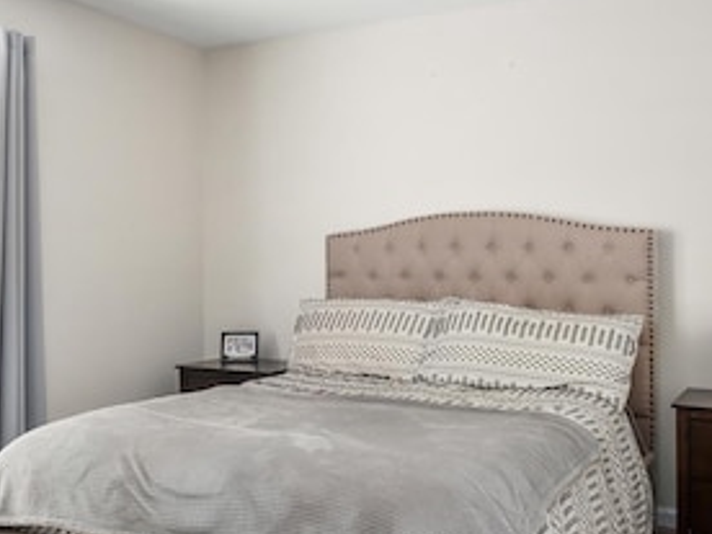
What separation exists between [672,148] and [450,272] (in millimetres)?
1126

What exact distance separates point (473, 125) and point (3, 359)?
2.41 m

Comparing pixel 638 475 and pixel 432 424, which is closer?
pixel 432 424

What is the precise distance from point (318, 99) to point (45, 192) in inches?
60.1

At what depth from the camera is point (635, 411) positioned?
3.56 m

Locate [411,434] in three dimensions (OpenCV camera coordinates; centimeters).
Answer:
(15, 47, 229)

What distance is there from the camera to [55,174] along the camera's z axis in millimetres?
3868

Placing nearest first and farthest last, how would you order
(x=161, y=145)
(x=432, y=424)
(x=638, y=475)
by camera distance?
(x=432, y=424)
(x=638, y=475)
(x=161, y=145)

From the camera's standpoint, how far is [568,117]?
3.87 m

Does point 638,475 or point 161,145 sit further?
point 161,145

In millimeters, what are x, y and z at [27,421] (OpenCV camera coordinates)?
(-1445, 682, 3573)

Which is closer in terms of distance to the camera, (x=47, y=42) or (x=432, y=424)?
(x=432, y=424)

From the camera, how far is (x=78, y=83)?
402 cm

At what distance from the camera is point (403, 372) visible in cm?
348

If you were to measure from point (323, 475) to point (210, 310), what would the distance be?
308 cm

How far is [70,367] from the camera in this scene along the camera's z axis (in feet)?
13.0

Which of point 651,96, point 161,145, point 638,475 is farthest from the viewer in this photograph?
point 161,145

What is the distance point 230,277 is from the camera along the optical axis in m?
4.79

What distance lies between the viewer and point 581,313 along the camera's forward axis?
3.68 metres

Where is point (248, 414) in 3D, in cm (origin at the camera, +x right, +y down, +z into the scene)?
(-35, 48, 264)

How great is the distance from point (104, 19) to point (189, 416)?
246 centimetres

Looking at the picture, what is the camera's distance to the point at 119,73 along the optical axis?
4.27 meters

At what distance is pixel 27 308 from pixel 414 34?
2.29 m
